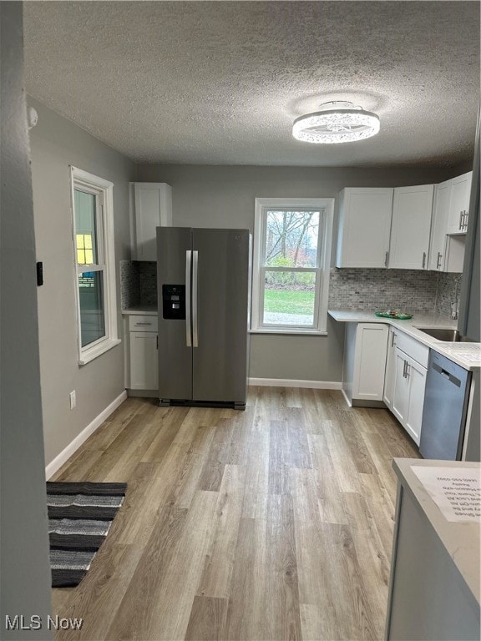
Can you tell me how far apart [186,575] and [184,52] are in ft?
7.84

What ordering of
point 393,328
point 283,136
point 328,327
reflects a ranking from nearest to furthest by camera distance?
point 283,136
point 393,328
point 328,327

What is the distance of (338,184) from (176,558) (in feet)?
12.1

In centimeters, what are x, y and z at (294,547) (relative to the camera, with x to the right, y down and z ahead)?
(28, 118, 205)

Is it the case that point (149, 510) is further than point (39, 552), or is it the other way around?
point (149, 510)

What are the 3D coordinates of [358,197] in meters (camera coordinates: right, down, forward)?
(1.18, -1.23, 3.92)

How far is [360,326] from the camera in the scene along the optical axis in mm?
3734

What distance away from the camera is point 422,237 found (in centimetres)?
377

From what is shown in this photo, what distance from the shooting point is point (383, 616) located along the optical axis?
1.66 m

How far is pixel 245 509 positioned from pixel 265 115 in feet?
8.09

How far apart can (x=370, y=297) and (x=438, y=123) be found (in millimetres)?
1986

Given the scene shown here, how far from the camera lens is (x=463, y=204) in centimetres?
317

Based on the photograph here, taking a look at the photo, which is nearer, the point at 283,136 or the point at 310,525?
the point at 310,525

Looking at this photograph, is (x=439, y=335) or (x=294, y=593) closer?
(x=294, y=593)

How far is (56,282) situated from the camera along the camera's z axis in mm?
2680

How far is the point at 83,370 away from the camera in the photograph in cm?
311

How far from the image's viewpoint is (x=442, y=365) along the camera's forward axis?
260cm

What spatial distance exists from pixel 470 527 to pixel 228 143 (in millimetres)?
3112

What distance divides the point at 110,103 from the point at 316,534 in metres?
2.77

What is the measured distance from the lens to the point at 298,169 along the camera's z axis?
4160 mm

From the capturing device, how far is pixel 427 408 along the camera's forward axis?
111 inches

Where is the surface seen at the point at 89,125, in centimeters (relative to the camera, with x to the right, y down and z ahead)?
(-110, -142, 286)

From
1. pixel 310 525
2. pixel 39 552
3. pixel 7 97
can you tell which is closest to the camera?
pixel 7 97
